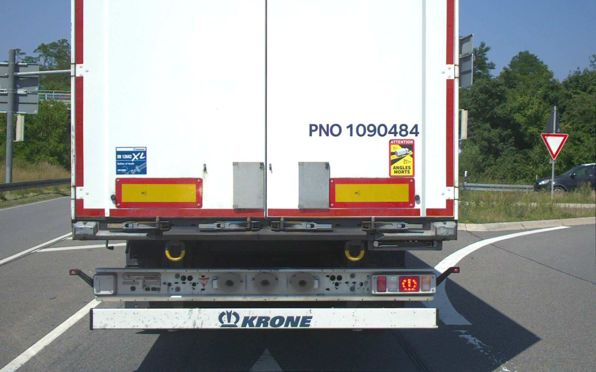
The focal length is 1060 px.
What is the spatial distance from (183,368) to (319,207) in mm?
1516

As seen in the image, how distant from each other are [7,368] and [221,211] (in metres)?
2.08

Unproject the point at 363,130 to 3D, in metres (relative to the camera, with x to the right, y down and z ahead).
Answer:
(0.47, -0.36, 7.42)

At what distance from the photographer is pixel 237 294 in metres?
7.26

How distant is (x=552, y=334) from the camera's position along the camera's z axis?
978 cm

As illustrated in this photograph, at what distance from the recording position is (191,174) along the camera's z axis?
7365 mm

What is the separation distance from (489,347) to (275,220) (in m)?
2.94

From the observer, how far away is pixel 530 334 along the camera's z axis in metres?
9.80

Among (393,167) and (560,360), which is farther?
(560,360)

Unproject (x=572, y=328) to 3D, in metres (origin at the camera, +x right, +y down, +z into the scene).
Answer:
(2.65, 1.39, 10.20)

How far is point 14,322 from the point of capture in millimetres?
10076

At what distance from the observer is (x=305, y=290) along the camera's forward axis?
728 centimetres

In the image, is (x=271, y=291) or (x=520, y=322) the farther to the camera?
(x=520, y=322)

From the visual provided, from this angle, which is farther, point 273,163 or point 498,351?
point 498,351

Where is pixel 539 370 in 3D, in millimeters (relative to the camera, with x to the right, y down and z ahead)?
(1832, 1404, 7982)

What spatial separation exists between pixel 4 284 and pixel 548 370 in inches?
297

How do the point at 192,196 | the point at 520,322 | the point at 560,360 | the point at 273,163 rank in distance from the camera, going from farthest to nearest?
the point at 520,322
the point at 560,360
the point at 273,163
the point at 192,196

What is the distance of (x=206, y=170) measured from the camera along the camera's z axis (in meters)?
7.40

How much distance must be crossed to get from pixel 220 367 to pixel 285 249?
1649mm

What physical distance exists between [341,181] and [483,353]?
2384 millimetres

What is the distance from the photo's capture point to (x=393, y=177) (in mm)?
7285

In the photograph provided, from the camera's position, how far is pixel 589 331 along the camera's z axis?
995cm

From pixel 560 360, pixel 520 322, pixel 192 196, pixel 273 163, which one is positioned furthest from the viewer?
pixel 520 322
